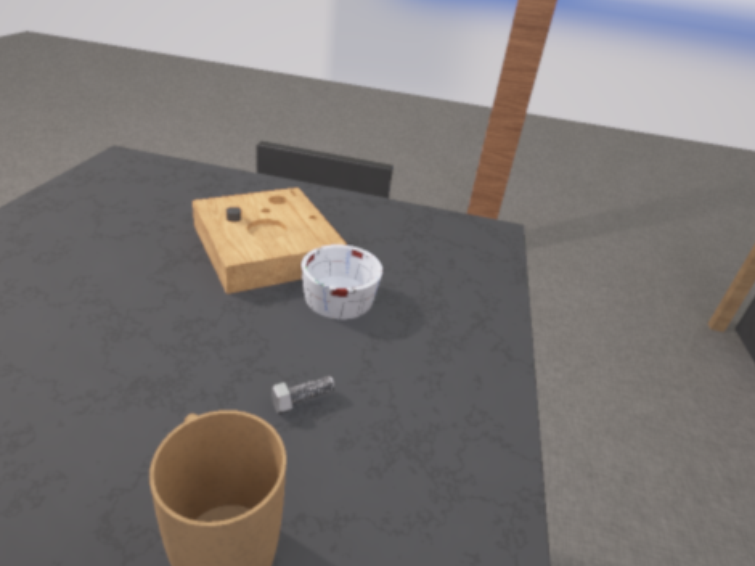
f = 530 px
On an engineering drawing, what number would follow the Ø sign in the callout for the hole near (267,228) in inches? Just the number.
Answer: 2
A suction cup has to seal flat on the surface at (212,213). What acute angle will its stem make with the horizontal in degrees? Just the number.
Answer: 90
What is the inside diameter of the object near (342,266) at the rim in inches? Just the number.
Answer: 3
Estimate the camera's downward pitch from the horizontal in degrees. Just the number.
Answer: 35
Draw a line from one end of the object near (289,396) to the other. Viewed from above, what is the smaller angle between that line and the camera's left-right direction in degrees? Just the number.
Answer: 29
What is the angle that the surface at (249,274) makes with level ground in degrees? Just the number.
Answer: 90
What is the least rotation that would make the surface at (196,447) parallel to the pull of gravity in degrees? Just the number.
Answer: 1
